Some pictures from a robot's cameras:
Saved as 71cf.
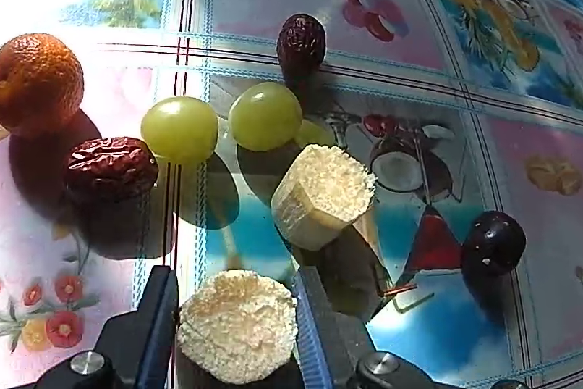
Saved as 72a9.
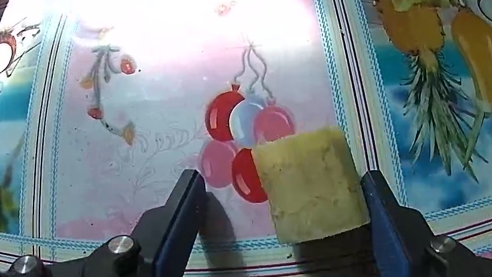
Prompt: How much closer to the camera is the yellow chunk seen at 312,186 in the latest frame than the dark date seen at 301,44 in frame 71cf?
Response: 7.4 centimeters

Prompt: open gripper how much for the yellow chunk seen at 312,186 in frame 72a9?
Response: approx. 2.9 centimeters

